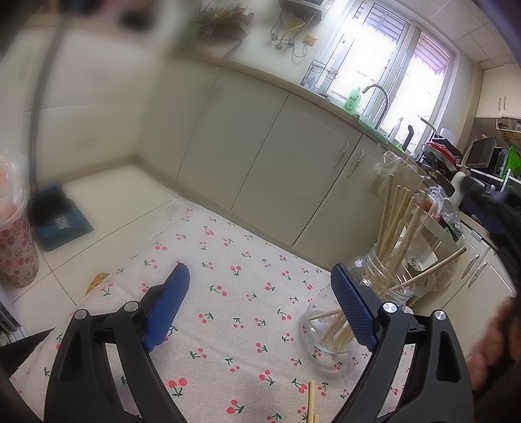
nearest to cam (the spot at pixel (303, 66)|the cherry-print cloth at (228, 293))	the cherry-print cloth at (228, 293)
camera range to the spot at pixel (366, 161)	79.3 centimeters
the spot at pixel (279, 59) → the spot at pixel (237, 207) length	113.8 centimeters
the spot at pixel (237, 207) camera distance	106.0 centimeters
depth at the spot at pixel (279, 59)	116.8 centimeters
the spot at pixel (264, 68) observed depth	121.6 centimeters
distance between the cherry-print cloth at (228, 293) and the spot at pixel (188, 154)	97.7 centimeters
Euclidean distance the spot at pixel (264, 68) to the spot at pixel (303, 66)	29.0 centimeters
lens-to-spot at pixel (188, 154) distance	102.0 centimeters
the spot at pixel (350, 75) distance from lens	119.8 centimeters
